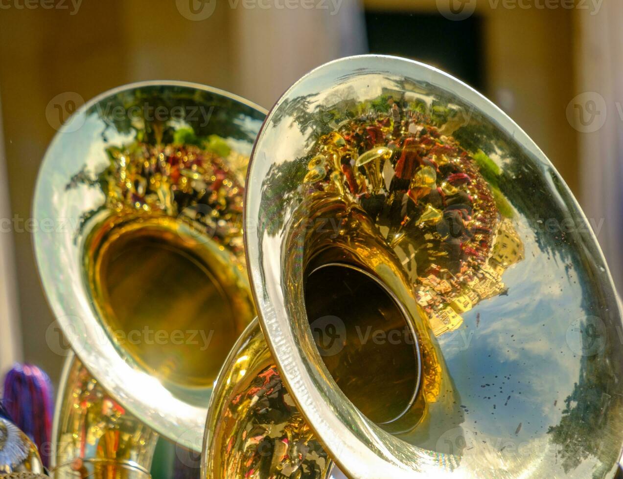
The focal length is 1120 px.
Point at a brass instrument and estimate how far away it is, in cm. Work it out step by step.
Pixel: (143, 266)
Endpoints: (118, 477), (164, 82)
Apparent span = √((164 - 118)² + (477 - 82)²) = 398 px
Physical span ≈ 67.0 cm
Depth = focal length × physical span / apparent span = 1120 × 67.0 / 398 = 188.5 cm
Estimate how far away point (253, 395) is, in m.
1.49
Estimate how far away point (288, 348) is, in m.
1.28
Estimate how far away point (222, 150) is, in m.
1.95
